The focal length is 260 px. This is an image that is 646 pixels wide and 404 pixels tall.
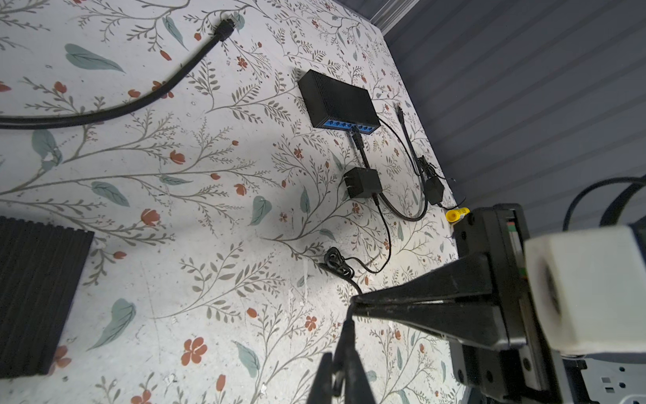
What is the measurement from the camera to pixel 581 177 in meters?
0.531

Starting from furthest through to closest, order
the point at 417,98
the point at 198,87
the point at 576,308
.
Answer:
the point at 417,98 > the point at 198,87 > the point at 576,308

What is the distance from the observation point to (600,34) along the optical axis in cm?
48.3

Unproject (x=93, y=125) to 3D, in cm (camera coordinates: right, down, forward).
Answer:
(-15.9, -4.9, 19.8)

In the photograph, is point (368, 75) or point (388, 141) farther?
point (368, 75)

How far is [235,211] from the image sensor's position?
0.808 feet

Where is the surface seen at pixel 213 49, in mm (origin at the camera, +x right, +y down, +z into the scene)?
(-116, -151, 298)

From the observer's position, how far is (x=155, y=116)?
23.0 centimetres

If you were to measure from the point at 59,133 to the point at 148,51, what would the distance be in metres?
0.105

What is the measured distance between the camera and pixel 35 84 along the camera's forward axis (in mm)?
186

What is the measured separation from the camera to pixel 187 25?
0.940 feet

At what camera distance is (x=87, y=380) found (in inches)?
5.90

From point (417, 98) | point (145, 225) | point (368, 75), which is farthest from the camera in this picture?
point (417, 98)

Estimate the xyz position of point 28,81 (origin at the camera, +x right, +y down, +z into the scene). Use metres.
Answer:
(-0.186, -0.071, 0.184)

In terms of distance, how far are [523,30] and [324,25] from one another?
0.430 metres

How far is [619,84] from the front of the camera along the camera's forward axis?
0.476 metres

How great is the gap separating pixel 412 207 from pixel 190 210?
0.385 metres

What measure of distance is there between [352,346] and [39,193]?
0.197 m

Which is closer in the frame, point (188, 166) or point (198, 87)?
point (188, 166)

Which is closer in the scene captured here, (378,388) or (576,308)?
(576,308)

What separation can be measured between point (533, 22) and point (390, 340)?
0.663 m

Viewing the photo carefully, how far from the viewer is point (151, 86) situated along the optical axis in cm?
23.7

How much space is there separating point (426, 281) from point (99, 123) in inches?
9.54
